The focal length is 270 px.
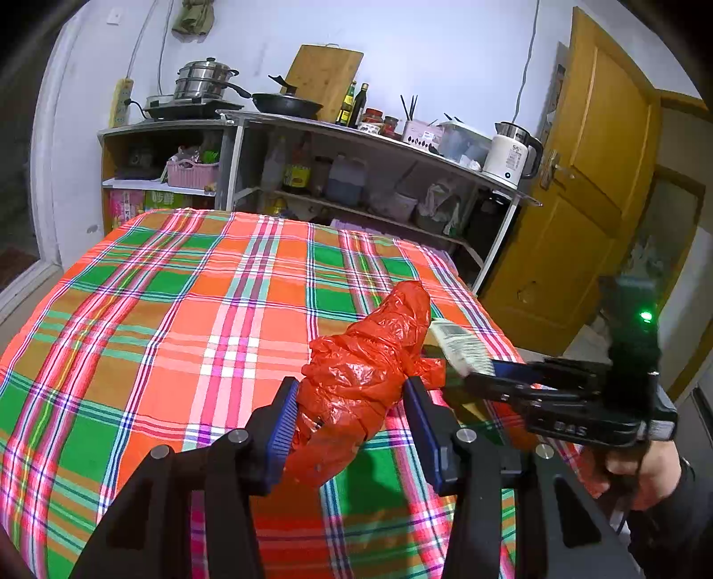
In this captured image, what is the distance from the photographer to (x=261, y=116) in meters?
0.69

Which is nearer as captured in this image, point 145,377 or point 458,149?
point 145,377

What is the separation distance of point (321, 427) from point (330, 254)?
0.32 m

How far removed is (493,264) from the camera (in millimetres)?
1131

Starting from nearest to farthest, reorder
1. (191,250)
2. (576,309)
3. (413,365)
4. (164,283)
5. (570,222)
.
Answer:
(413,365), (164,283), (191,250), (570,222), (576,309)

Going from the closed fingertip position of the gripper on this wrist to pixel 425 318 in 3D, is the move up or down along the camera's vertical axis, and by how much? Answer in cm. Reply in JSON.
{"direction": "up", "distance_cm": 3.1}

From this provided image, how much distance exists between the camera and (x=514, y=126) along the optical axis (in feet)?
2.21

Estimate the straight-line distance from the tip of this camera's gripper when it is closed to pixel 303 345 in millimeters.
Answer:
109

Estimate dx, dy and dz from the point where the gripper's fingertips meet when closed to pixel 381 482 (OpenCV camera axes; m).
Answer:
(0.018, 0.075, 0.021)

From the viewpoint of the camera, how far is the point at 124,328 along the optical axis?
0.584ft

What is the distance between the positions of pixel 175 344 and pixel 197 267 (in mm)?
130

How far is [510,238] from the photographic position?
1.03m

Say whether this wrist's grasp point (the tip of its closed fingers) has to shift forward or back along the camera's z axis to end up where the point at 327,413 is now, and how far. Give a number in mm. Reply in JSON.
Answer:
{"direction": "back", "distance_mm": 31}

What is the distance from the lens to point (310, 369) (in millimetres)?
115

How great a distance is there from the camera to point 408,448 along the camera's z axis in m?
0.18

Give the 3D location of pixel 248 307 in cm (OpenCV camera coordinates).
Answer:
(-9.9, -0.4, 24.8)

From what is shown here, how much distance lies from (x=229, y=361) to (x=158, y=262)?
0.19m

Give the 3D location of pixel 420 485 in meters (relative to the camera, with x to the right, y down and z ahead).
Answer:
(0.045, 0.117, 0.153)

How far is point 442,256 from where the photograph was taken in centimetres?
113.8

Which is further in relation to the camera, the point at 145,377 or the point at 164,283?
the point at 164,283

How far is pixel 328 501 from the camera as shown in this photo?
0.437 feet

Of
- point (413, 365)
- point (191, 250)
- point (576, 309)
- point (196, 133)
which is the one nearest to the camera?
point (413, 365)

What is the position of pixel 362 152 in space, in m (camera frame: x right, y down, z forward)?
(0.041, -0.716, 1.082)

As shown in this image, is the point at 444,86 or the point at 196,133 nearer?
the point at 196,133

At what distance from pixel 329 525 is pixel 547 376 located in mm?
203

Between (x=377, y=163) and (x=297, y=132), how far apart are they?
40.3 centimetres

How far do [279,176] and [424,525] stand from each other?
124.2 centimetres
